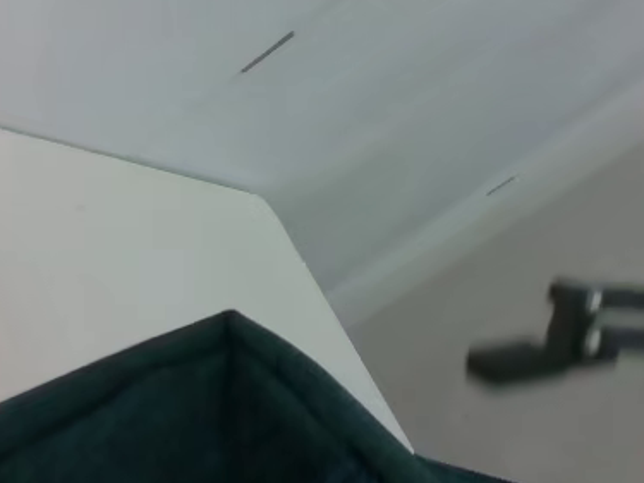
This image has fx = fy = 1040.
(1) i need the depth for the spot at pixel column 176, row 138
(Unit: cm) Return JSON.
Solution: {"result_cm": 71.5}
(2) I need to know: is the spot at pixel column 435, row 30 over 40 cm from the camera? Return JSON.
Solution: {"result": true}
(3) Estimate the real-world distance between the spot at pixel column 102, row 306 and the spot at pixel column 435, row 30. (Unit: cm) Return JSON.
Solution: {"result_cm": 33.8}
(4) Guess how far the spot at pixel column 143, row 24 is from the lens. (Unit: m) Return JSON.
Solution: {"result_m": 0.561}
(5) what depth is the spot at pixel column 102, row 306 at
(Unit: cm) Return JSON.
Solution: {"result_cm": 57.9}
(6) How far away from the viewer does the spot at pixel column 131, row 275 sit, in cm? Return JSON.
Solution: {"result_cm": 62.5}
